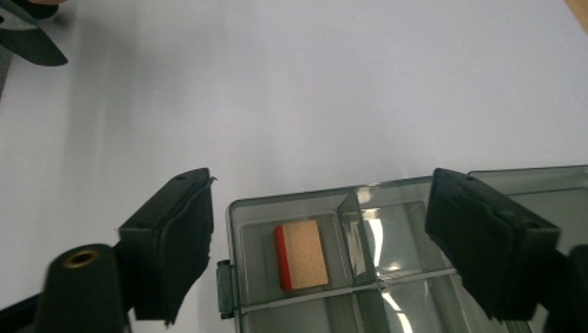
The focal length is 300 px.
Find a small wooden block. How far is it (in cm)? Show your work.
Pixel: (297, 237)
Opposite edges: (294, 222), (305, 288)
Apparent span = sqrt((305 - 294)^2 + (288 - 222)^2) = 67 px
Actual span: about 3.5 cm
Distance = focal length * actual span / apparent span = 300 * 3.5 / 67 = 15.7 cm
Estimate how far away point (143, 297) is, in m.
0.066
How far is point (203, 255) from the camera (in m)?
0.085
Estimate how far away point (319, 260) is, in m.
0.164
